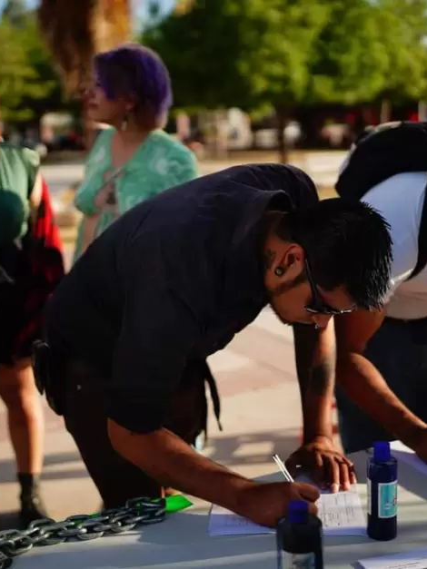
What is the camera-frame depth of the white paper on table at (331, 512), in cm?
182.1
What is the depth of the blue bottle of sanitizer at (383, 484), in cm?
173.8
